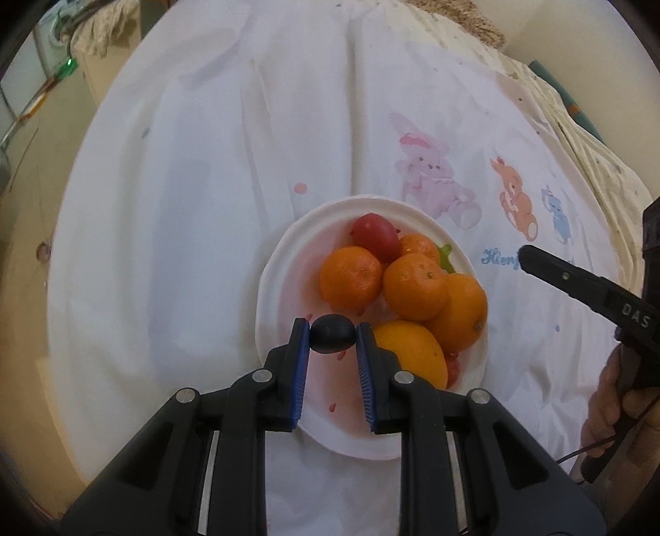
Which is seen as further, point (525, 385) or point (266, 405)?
point (525, 385)

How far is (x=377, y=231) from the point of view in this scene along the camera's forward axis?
17.6cm

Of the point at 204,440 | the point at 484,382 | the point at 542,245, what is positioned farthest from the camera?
the point at 542,245

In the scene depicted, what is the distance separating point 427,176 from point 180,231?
9.47 inches

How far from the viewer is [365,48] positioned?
0.28 meters

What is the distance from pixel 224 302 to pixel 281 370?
0.08 m

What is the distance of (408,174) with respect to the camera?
24.2 cm

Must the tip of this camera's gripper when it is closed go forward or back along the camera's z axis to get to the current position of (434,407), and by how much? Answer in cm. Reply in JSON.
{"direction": "back", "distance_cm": 6.9}

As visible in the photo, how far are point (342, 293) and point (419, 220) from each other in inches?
4.03

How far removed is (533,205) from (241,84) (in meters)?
0.45

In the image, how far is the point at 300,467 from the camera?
0.13 m

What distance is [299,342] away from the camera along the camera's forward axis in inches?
3.83

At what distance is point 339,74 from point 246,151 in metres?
0.18

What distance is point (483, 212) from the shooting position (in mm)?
258

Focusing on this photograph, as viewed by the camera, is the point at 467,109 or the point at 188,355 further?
the point at 467,109

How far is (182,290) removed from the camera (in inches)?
5.30

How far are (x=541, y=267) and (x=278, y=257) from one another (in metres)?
0.17

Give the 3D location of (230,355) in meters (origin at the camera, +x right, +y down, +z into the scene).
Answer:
(-0.060, 0.054, 0.136)

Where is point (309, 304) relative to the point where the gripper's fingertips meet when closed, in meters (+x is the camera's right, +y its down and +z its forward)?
(-0.015, -0.008, 0.042)

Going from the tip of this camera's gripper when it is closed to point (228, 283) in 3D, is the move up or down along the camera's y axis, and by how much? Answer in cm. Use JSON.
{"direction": "up", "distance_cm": 2.3}

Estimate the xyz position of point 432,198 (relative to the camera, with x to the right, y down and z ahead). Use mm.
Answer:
(104, -68, 242)

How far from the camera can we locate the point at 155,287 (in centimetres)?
12.1

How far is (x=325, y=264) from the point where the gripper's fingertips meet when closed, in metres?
0.05

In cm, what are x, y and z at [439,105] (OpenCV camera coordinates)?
(16.8, -24.7, 31.3)

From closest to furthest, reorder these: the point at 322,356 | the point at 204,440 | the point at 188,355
the point at 204,440 < the point at 188,355 < the point at 322,356

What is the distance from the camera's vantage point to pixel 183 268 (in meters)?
0.14

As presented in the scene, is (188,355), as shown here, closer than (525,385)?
Yes
